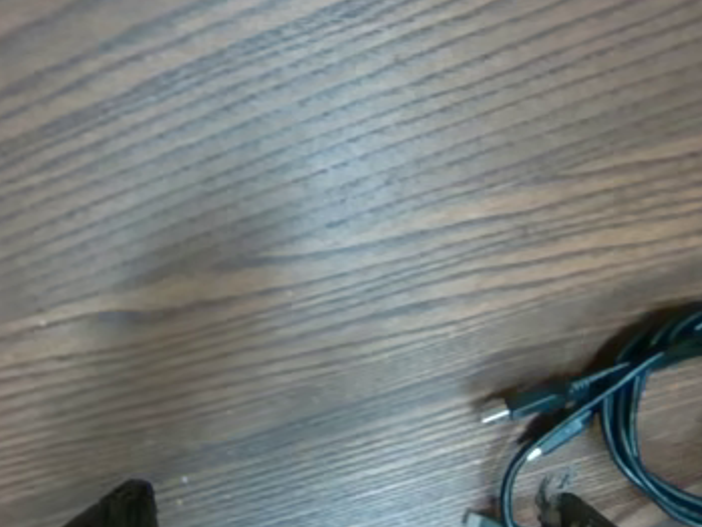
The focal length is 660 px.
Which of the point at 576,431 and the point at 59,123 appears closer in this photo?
the point at 59,123

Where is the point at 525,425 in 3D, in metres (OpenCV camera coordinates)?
(0.080, 0.074, 0.296)

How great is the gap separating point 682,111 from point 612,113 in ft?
0.113

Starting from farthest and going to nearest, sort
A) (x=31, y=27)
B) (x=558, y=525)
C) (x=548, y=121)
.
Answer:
(x=548, y=121) > (x=31, y=27) > (x=558, y=525)

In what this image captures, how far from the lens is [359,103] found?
27.8 cm

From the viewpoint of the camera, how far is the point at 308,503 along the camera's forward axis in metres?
0.285

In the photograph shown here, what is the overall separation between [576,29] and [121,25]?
192mm

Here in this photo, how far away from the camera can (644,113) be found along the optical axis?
0.295m

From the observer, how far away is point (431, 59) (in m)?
0.281

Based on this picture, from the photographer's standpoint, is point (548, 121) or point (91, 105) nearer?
point (91, 105)

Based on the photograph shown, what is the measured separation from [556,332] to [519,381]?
0.027 meters

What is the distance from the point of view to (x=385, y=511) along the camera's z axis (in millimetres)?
290

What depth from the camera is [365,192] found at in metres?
0.280

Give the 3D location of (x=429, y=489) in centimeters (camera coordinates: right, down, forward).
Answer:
(3.6, 10.3, 29.2)

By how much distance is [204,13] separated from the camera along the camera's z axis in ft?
0.879

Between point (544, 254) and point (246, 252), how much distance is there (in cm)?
13.1

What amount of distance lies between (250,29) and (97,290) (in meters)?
0.124

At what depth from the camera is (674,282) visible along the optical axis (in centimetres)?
30.2

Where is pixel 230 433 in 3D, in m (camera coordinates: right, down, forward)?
(-0.052, 0.073, 0.279)

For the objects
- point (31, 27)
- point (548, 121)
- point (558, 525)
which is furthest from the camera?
point (548, 121)

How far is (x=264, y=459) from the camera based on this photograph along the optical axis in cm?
28.1

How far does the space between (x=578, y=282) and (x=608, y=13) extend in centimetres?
12.0

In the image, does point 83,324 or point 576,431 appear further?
point 576,431
